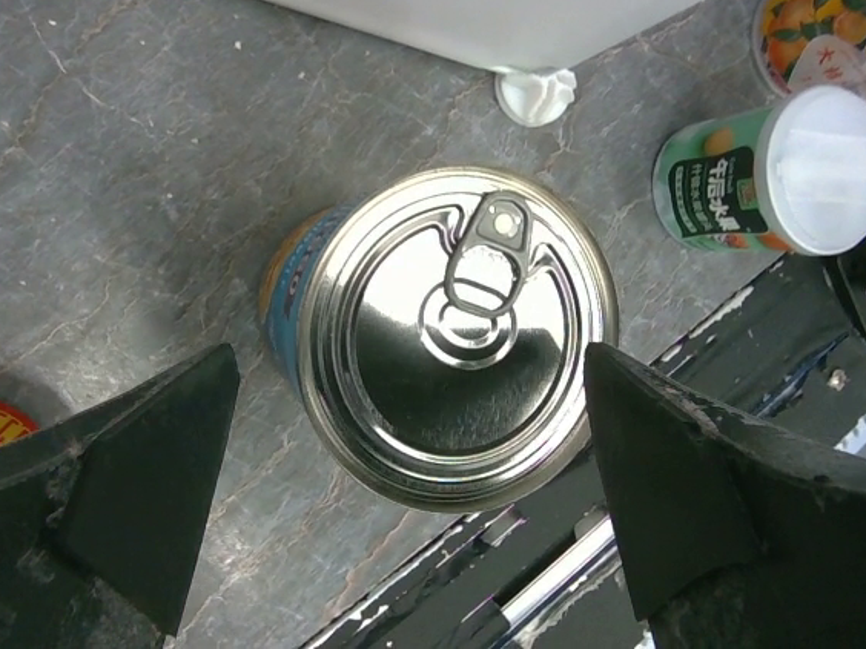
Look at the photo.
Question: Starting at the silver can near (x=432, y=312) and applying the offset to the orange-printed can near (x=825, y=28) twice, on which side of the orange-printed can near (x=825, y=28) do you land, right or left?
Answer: right

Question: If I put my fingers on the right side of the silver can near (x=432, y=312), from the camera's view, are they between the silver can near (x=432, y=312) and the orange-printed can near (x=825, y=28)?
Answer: yes

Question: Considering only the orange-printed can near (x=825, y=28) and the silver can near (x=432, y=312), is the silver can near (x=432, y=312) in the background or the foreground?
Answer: the foreground

